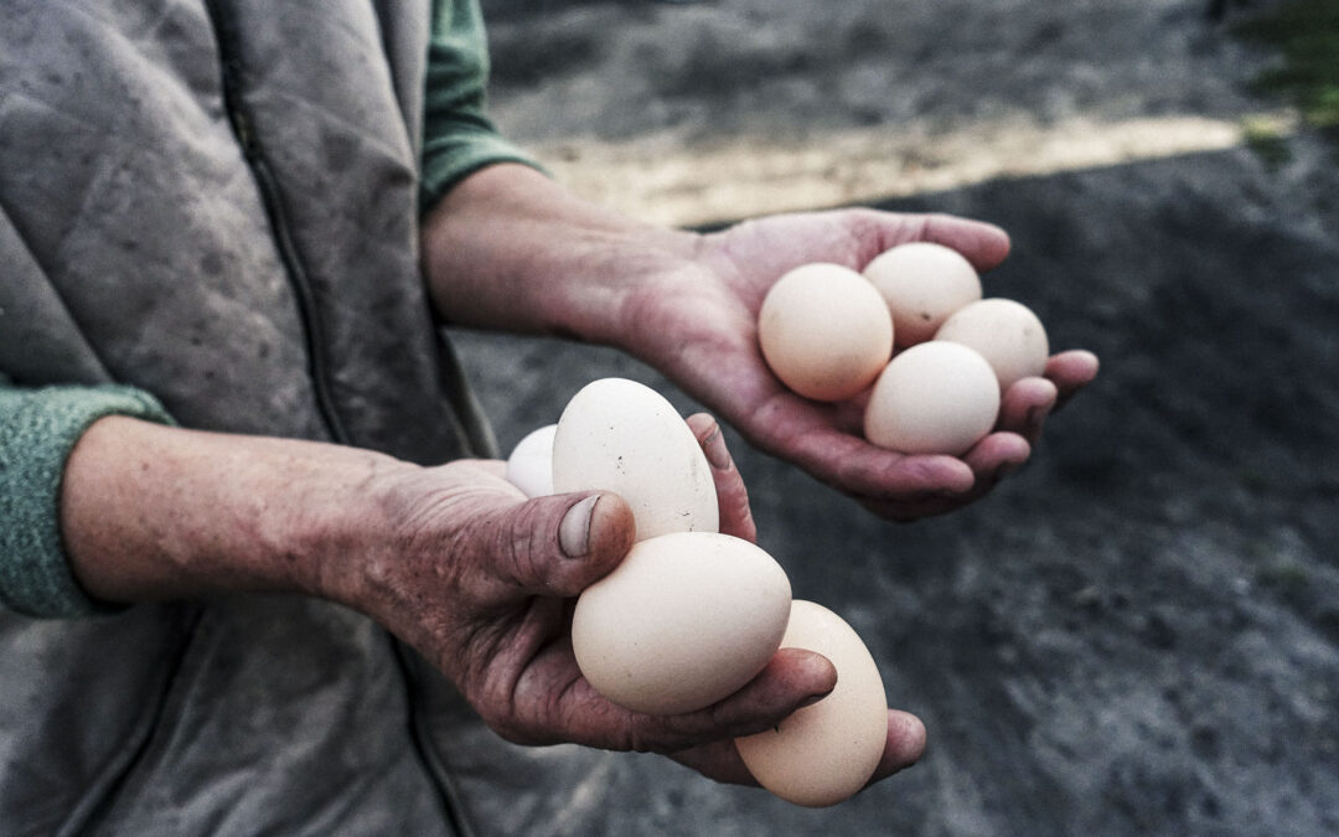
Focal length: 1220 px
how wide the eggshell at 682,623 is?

Something like 4.3cm.

